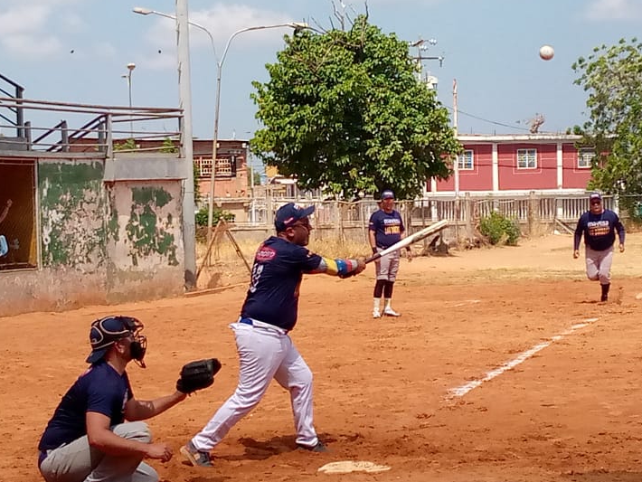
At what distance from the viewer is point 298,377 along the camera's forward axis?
346 inches

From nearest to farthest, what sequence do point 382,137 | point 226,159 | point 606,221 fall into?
1. point 606,221
2. point 382,137
3. point 226,159

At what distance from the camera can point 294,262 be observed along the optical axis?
8582 millimetres

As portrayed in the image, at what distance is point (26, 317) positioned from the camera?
69.5ft

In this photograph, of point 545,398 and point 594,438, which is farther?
point 545,398

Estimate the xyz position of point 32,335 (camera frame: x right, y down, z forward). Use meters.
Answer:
(-4.66, 1.53, 18.14)

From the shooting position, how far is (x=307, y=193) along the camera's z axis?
45.1 m

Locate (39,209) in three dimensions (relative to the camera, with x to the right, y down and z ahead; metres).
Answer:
(-5.62, -0.63, 22.54)

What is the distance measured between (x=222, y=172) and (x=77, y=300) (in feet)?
155

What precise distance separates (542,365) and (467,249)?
27.8 meters

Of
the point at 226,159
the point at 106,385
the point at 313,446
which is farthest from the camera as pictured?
the point at 226,159

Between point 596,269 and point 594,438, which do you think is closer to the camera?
point 594,438

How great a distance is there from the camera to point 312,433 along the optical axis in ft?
29.2

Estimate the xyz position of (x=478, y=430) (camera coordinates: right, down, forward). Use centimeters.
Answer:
(136, 163, 954)

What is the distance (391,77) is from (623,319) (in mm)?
22872

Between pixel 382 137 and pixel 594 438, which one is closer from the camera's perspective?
pixel 594 438

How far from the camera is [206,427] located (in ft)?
27.9

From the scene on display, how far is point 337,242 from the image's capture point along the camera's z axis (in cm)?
3446

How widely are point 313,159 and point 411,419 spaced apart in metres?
29.4

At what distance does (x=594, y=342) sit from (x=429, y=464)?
6987 millimetres

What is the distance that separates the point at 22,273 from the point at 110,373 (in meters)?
15.5

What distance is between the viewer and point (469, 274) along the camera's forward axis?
29.1 meters

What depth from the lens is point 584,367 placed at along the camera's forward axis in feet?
41.5
